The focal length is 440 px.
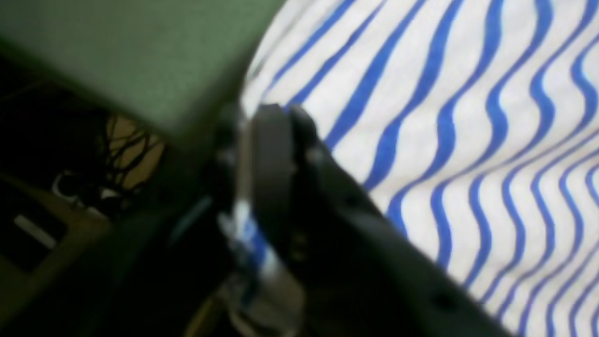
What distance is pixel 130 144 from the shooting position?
827 millimetres

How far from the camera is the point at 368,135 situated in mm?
176

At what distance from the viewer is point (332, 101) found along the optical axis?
0.170m

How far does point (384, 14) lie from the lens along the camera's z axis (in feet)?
0.593

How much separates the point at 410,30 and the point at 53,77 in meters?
0.146

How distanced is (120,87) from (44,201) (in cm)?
74.7

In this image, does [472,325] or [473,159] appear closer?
[472,325]

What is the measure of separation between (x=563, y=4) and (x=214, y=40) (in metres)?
0.161

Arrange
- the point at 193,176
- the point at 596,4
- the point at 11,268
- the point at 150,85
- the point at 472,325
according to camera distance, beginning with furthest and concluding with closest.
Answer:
1. the point at 11,268
2. the point at 596,4
3. the point at 150,85
4. the point at 193,176
5. the point at 472,325

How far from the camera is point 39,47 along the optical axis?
0.158 m

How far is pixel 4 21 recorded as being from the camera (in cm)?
15.4

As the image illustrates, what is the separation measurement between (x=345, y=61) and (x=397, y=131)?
1.39 inches

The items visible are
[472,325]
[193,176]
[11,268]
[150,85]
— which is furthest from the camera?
[11,268]

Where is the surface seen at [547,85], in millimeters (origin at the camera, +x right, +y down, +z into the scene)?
(112, -38, 211)

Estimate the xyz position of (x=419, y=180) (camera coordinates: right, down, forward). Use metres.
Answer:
(0.049, 0.005, 0.187)

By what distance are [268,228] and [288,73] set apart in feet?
0.263

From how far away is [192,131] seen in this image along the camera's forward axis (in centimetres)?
17.9

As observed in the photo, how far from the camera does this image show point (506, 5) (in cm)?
20.2

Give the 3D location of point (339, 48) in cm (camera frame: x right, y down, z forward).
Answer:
(1.5, -4.7, 17.3)

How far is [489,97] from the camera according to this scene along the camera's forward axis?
0.199 metres

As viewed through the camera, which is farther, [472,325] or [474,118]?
[474,118]

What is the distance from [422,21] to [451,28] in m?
0.014

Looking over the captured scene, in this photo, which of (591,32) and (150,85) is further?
(591,32)
